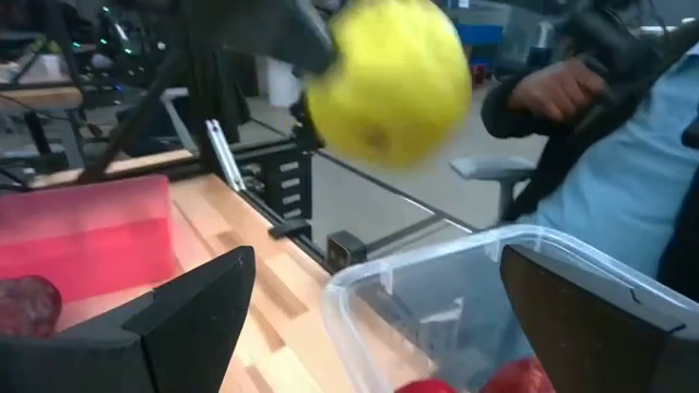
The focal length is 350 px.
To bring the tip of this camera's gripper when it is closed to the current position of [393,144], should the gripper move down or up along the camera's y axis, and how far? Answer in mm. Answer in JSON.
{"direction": "up", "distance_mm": 42}

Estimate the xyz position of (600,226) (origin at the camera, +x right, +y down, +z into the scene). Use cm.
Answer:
(39.3, 4.2, 55.4)

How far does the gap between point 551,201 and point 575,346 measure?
1.977ft

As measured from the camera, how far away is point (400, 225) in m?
2.180

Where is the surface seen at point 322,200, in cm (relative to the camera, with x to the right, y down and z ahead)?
(-20.2, 0.3, 246.7)

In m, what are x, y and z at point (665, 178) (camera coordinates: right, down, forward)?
(0.439, -0.030, 0.488)

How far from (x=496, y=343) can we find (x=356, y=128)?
0.238 m

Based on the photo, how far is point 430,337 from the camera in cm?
25.6

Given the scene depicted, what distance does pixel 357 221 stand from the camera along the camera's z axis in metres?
2.226

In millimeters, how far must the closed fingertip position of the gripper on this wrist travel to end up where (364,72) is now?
73

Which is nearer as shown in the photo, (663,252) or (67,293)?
(67,293)

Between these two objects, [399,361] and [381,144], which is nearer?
[381,144]

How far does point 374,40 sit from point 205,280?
4.23 inches

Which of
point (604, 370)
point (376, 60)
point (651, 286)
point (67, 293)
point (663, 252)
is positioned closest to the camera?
point (604, 370)

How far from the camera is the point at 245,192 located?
64.0 centimetres

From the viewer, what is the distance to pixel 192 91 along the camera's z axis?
0.639 m

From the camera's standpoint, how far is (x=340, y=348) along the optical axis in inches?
6.36

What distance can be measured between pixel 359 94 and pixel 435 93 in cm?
3.0

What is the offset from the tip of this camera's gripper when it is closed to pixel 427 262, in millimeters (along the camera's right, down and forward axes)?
(39, 21, 118)

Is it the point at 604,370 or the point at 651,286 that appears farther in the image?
the point at 651,286

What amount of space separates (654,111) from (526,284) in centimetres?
55.7

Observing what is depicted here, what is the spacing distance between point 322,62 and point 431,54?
4.3 centimetres

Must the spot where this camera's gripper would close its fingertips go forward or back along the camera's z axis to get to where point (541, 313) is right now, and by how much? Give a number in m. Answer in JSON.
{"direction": "back", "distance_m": 0.022}

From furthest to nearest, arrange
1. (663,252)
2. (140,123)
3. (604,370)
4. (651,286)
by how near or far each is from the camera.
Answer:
(140,123)
(663,252)
(651,286)
(604,370)

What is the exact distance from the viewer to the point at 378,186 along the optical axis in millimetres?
2693

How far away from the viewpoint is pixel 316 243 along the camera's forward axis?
0.494 meters

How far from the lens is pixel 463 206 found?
95.26 inches
